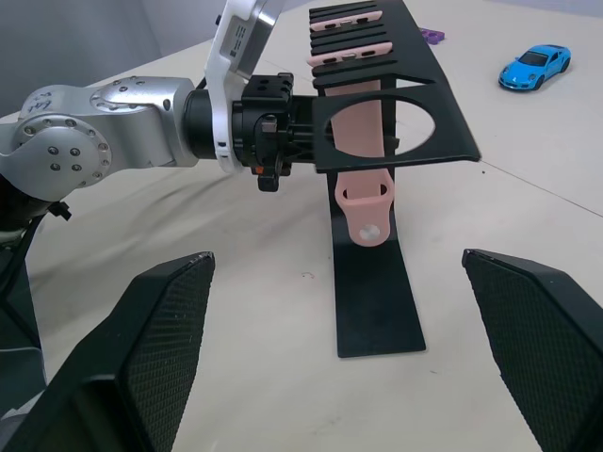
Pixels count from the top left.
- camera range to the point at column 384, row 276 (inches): 10.4
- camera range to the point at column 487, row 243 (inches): 10.8
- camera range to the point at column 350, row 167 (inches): 6.1
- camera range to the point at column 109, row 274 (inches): 11.9
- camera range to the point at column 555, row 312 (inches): 2.6
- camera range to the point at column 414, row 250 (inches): 11.0
